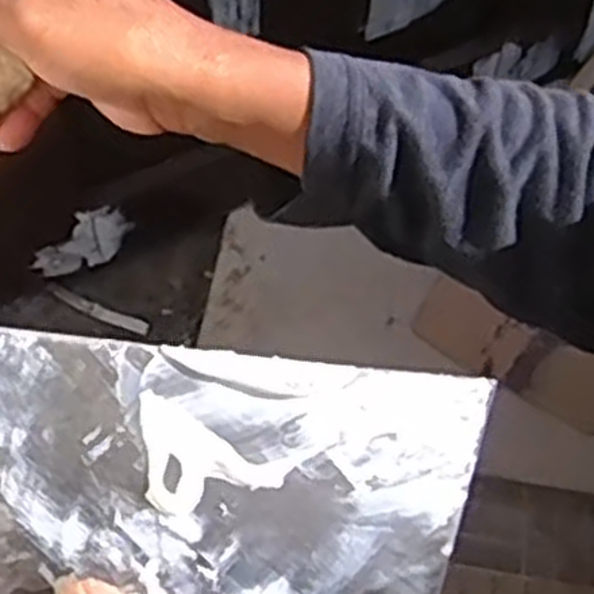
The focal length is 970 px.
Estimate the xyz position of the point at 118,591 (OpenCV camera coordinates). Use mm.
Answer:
(-46, 75, 255)

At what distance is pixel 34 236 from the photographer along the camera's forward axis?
84.2 cm

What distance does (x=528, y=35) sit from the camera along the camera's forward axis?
2.975ft

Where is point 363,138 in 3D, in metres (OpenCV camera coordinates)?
(0.027, -0.065, 0.392)

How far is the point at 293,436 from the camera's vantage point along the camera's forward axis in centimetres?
25.2

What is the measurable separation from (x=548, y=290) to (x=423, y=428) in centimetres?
20.9

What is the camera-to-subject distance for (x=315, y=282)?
0.830 m

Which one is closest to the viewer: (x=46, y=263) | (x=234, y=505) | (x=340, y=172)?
(x=234, y=505)

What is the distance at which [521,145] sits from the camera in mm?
406

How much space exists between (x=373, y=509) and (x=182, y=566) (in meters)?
0.051

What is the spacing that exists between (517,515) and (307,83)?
486 mm

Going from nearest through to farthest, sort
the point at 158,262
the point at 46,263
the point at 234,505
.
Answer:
the point at 234,505 → the point at 46,263 → the point at 158,262

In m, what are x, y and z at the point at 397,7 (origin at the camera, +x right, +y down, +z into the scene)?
(0.080, -0.231, 0.758)

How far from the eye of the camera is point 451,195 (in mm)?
406

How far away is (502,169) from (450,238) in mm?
37

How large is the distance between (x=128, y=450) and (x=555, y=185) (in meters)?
0.230

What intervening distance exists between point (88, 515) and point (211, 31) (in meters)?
0.197

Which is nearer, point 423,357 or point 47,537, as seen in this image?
point 47,537

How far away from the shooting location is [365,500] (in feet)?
0.827

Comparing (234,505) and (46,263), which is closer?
(234,505)

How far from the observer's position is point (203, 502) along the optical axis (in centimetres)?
25.6

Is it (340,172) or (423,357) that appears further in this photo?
(423,357)

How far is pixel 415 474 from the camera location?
25.1 centimetres
